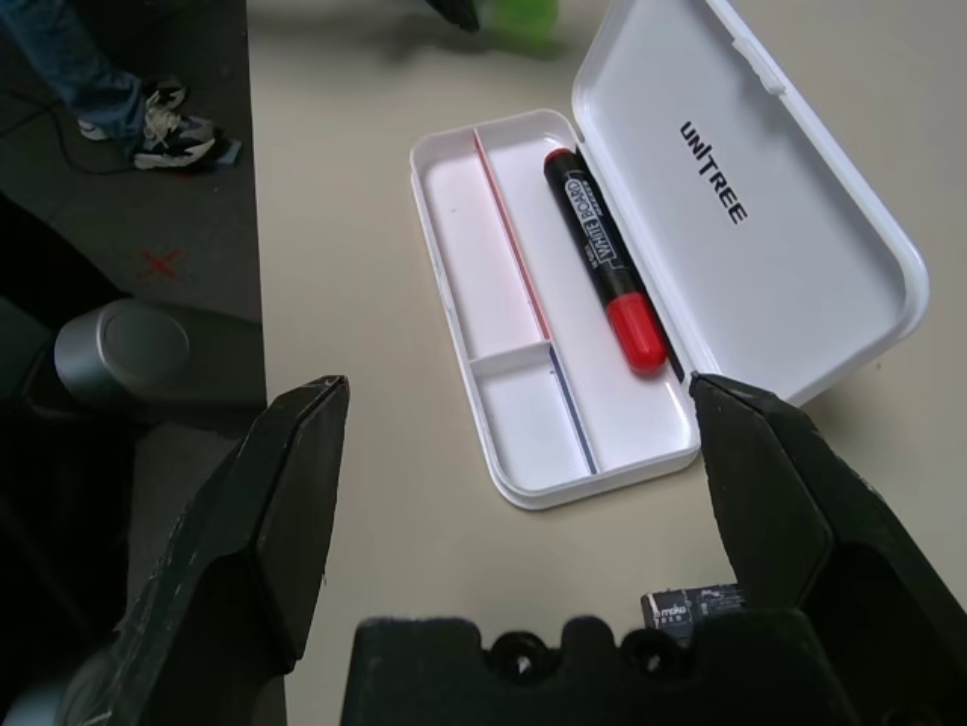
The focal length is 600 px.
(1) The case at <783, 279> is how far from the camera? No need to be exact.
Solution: 20 cm
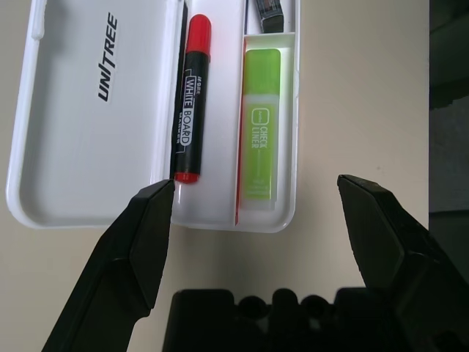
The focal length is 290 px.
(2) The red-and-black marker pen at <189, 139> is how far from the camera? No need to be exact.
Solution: 20 cm
